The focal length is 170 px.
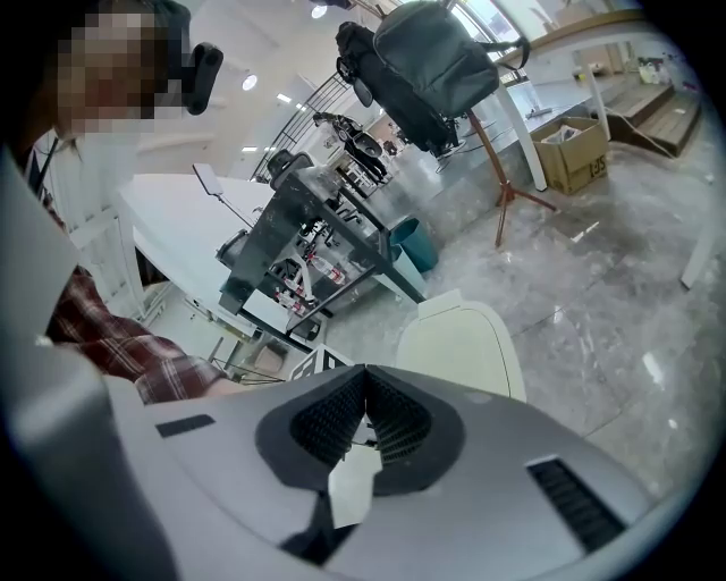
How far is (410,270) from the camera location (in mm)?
905

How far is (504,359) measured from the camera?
0.670ft

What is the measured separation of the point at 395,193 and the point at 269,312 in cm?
184.2

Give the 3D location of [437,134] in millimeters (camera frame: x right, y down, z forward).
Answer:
(609, -1288, 1137)

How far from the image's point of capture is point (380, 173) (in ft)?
8.150

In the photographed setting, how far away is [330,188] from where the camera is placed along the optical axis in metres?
0.674

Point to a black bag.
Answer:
(431, 62)

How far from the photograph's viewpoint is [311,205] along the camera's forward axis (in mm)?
550

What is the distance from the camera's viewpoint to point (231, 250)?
5.438 feet

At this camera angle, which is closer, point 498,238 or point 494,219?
point 498,238

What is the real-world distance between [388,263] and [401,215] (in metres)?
0.582

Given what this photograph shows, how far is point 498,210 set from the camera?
2.940ft

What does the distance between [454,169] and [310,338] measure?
1.932 metres

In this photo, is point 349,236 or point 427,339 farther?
point 349,236

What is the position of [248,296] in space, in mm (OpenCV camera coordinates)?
(-674, 75, 869)

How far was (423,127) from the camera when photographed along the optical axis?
43.80 inches

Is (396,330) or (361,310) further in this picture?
(361,310)

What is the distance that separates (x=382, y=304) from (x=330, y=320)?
66.2cm
